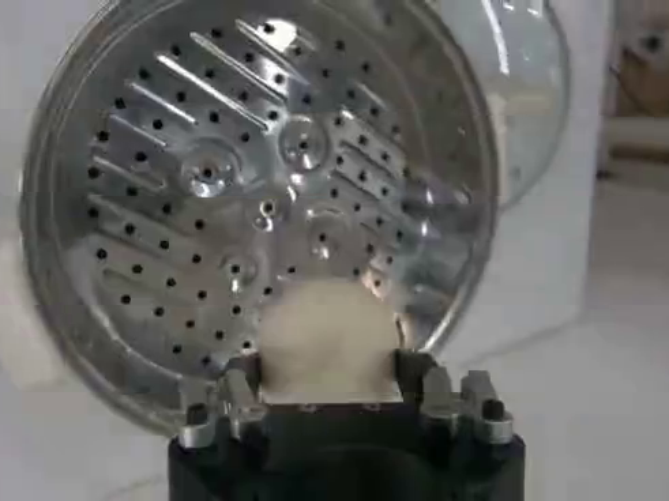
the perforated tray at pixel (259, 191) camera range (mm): 316
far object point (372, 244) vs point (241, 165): point (372, 244)
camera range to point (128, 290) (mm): 294
